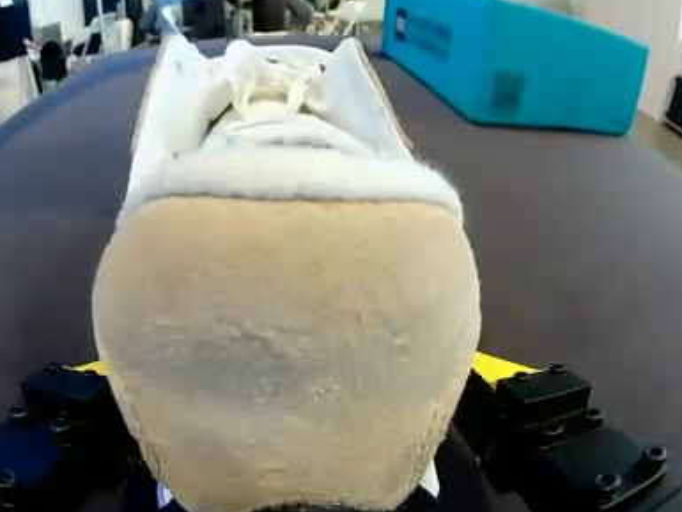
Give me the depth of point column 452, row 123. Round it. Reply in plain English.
I'd estimate 37 centimeters.
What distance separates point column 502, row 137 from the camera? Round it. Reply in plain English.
Depth: 35 centimeters.
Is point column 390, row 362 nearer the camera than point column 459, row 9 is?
yes
